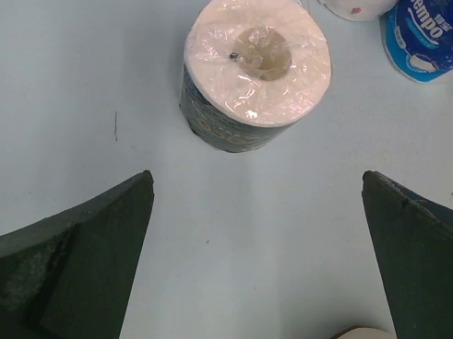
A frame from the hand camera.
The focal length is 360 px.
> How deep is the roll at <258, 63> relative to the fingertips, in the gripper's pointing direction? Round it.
11 centimeters
